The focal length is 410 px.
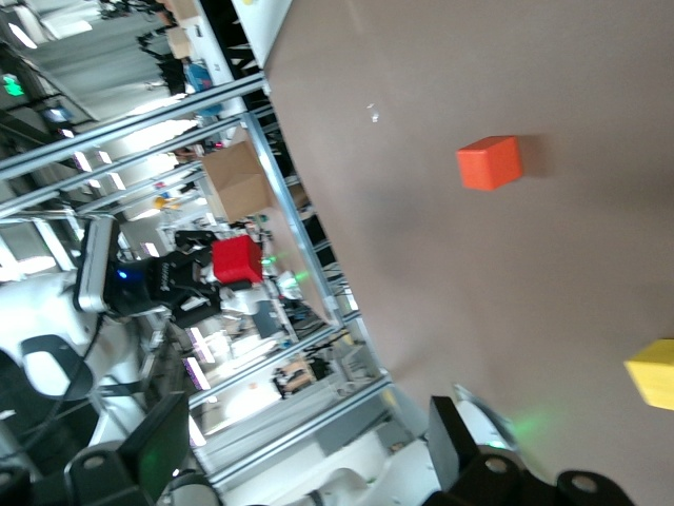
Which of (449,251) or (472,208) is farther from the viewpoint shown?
(449,251)

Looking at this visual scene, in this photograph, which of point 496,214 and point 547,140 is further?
point 496,214

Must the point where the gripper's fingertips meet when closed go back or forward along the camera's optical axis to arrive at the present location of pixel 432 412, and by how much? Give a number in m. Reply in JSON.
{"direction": "back", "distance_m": 0.023}

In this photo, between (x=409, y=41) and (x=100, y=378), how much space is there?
2.018 feet

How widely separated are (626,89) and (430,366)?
84.6 cm

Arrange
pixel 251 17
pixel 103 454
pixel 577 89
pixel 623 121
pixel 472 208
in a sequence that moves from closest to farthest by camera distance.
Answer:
pixel 103 454
pixel 623 121
pixel 577 89
pixel 472 208
pixel 251 17

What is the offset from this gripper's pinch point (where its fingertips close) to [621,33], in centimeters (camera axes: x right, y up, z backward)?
(23.4, 23.5, -15.6)

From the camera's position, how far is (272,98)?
1.30 metres

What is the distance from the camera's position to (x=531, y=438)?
0.75 metres

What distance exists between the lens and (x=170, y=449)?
0.439ft

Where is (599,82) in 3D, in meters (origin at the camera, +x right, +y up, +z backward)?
(0.226, 0.150, -0.351)

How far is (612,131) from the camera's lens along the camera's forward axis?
1.181ft

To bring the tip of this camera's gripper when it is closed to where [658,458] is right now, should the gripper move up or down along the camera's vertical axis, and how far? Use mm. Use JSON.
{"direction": "down", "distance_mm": 183}

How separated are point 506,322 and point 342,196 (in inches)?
22.90

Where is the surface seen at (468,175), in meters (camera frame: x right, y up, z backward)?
(0.156, 0.096, -0.495)

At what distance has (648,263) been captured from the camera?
1.261 feet

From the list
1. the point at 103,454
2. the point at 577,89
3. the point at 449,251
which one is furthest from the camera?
the point at 449,251

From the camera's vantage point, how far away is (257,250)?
1.800 feet

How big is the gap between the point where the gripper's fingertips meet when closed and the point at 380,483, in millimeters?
780

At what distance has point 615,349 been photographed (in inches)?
18.43

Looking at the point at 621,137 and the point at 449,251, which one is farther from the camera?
the point at 449,251

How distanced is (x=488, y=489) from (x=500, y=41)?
453 mm

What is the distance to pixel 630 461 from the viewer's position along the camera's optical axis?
1.738 ft

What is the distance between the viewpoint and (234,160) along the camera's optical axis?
2.10 metres

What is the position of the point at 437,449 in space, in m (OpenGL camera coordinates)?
(0.033, -0.065, -0.135)

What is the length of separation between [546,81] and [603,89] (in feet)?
0.20

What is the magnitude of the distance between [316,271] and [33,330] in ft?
5.16
